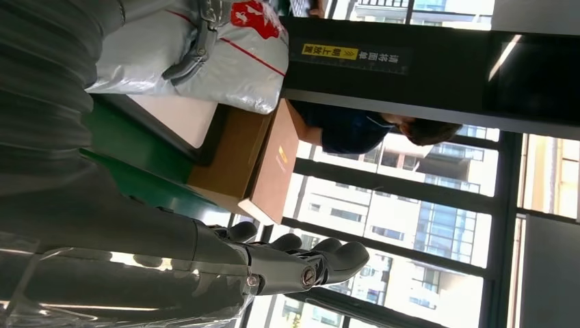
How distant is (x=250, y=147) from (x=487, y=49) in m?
0.39

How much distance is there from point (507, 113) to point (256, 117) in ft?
1.23

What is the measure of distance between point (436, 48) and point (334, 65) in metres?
0.15

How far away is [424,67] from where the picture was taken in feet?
1.47

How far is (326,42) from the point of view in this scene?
0.51 meters

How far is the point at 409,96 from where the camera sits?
442mm

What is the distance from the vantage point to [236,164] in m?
0.53

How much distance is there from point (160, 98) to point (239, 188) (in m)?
0.20

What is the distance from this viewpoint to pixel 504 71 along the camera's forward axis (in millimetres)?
415

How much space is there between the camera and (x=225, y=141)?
54.3cm

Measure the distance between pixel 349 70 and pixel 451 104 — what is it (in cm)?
15.7

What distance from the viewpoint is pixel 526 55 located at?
41.3 cm

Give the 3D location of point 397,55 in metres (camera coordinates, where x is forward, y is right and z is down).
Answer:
(0.468, 0.166, -0.166)

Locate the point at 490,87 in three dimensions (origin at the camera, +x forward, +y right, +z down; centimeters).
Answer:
(41.4, 27.5, -10.5)

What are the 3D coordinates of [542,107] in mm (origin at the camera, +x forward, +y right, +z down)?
(389, 327, -72)

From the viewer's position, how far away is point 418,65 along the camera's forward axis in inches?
17.84

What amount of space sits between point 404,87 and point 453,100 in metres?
0.07

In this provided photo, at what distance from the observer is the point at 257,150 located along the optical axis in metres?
0.53
